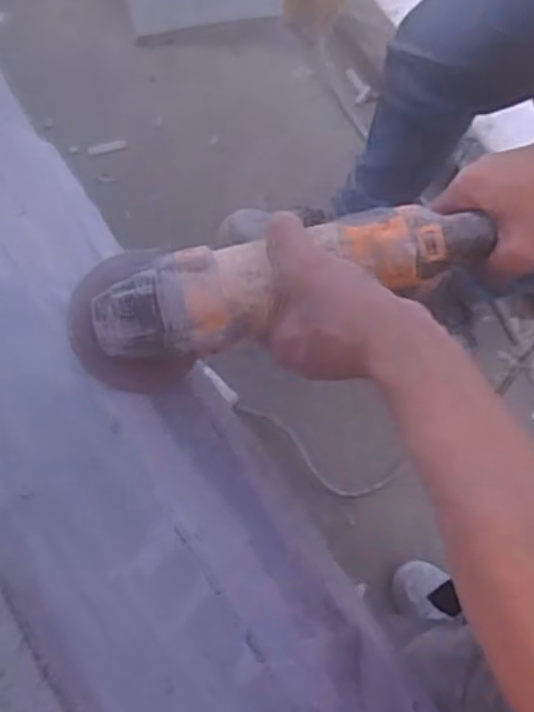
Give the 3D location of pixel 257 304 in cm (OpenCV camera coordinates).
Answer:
(-0.7, -3.4, 51.4)

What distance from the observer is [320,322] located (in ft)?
1.56

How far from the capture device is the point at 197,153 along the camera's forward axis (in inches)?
63.05

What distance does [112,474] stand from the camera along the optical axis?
1.838 ft

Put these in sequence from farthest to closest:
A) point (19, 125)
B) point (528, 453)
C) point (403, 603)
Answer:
1. point (403, 603)
2. point (19, 125)
3. point (528, 453)

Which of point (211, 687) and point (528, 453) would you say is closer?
point (528, 453)

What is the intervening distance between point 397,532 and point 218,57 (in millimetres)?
1053

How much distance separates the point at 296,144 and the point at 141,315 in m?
1.17

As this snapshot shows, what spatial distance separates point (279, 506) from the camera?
1.846 feet

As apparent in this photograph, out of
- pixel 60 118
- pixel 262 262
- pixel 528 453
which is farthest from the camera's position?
pixel 60 118

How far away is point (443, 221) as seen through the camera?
0.52 metres

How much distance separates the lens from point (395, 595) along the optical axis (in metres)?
1.29

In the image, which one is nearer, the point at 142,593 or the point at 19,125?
the point at 142,593

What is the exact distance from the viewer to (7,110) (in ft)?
2.23

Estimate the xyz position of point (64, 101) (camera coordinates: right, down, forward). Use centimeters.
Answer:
(-43.1, -53.8, 161.7)

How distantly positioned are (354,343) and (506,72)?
2.031 feet

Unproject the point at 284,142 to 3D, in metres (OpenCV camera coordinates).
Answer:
(0.033, -0.437, 1.611)

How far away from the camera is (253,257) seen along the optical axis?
0.51m

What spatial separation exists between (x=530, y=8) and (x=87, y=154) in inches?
38.44

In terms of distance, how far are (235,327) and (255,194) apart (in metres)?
1.12

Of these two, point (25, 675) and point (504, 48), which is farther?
point (504, 48)

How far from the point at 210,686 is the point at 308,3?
814 millimetres

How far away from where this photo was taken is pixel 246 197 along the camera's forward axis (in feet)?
5.21
